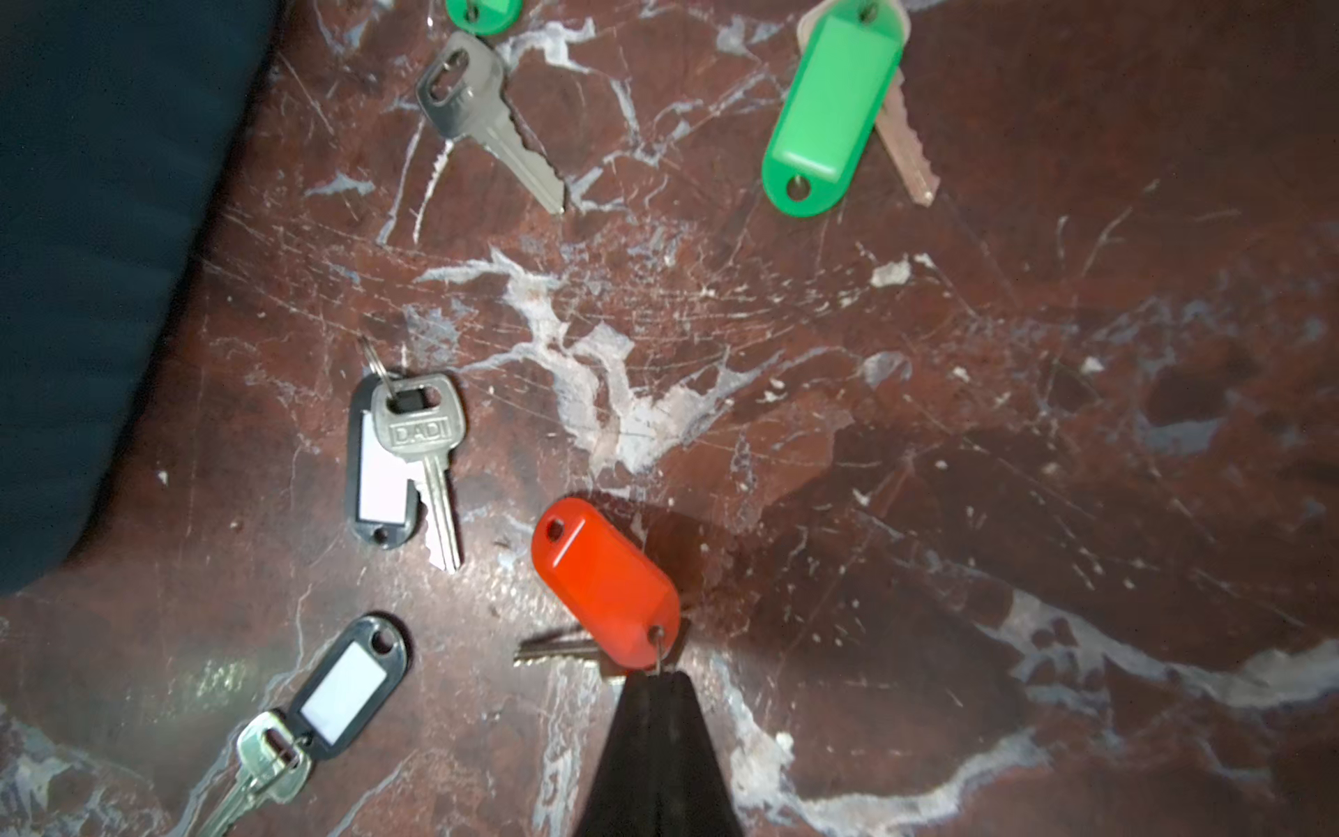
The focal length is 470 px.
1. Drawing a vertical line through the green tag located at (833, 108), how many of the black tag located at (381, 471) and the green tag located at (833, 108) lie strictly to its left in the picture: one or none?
one
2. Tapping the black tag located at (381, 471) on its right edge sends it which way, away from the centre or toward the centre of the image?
away from the centre
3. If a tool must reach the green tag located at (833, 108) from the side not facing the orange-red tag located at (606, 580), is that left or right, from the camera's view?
right
